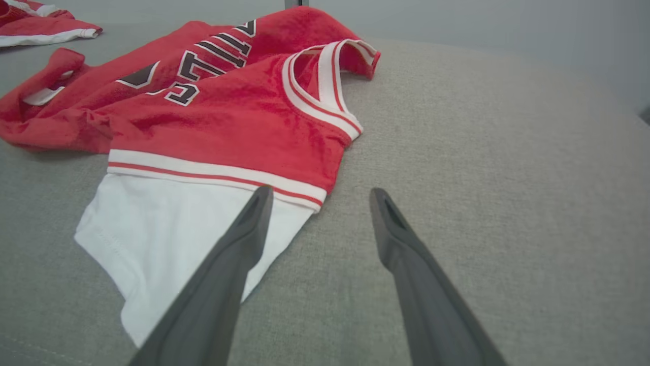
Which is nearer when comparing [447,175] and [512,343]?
[512,343]

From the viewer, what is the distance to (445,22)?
61.1 centimetres

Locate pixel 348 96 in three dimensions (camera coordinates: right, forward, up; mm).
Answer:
(26, 255, 86)

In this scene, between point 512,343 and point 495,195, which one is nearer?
point 512,343

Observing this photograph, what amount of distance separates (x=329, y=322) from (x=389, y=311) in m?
0.034

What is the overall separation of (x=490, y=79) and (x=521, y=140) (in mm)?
121

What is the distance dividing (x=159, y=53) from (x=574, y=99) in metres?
0.487

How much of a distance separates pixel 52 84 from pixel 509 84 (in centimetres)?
50.9

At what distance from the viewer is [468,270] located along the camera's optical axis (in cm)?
15.2

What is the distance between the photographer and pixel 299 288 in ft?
0.480

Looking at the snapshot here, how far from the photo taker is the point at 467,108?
10.01 inches

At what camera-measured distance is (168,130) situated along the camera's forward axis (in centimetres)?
20.4

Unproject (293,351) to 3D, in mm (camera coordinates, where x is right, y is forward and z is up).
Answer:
(-16, 129, -90)

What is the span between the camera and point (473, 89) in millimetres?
283

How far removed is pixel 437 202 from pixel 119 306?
21.4 centimetres

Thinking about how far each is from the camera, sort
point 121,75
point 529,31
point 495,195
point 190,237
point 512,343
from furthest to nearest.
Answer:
1. point 529,31
2. point 121,75
3. point 495,195
4. point 190,237
5. point 512,343

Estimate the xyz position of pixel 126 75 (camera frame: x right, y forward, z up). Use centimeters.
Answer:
(-17.9, 22.0, 9.4)

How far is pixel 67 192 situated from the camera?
180mm

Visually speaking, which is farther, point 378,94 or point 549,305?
point 378,94

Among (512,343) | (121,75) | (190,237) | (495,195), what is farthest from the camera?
(121,75)

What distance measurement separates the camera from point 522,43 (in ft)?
1.984

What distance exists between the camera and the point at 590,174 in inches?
8.02

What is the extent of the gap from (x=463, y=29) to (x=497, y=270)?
0.680 m
